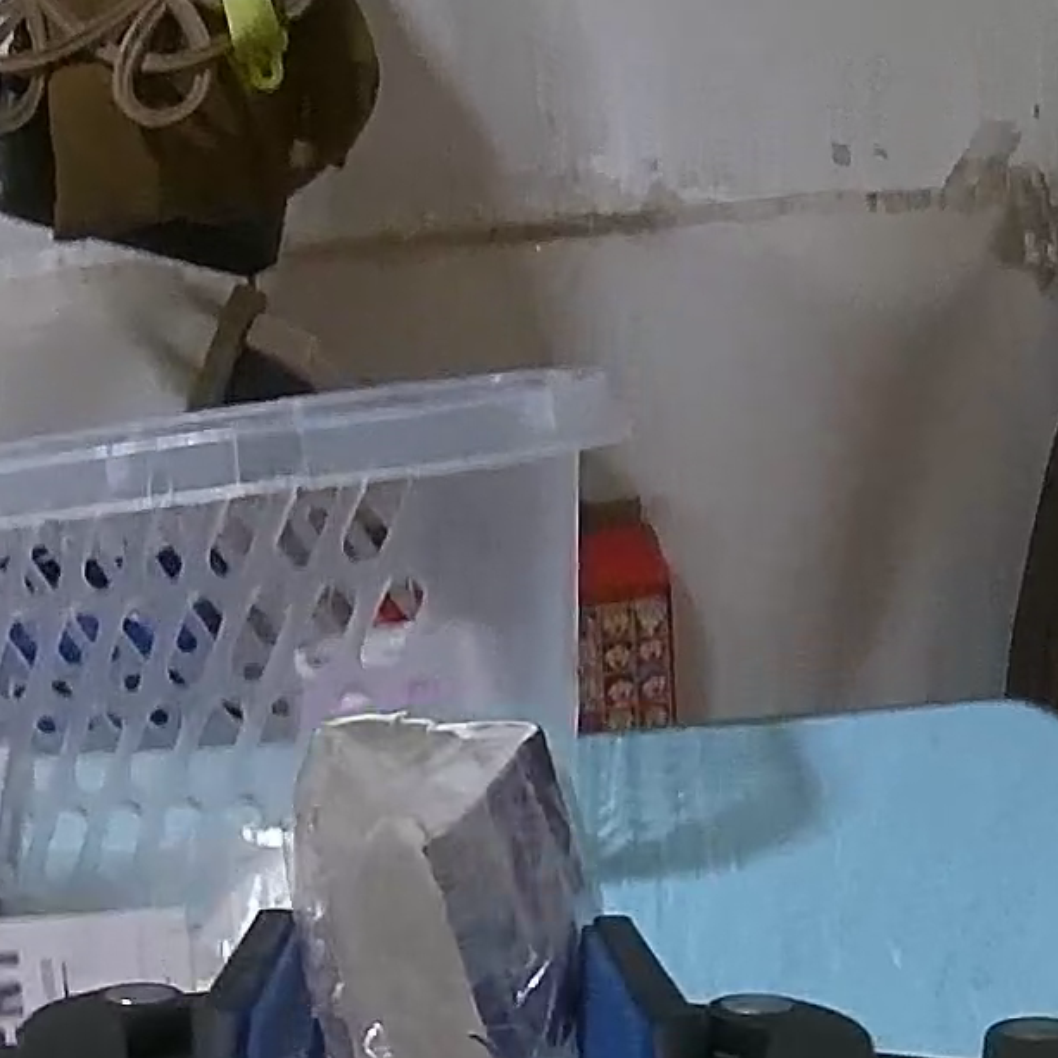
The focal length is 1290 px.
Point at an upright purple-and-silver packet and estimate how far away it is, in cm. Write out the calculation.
Pixel: (461, 955)
Edges: (320, 1020), (566, 994)
Size in the image = √((566 - 320)² + (1020 - 994)²) = 247 px
True size ≈ 2.6 cm
Depth = focal length × true size / size in the image = 1290 × 2.6 / 247 = 13.6 cm
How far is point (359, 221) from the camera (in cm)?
105.6
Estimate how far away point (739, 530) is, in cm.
117.9
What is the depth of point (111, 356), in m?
1.035
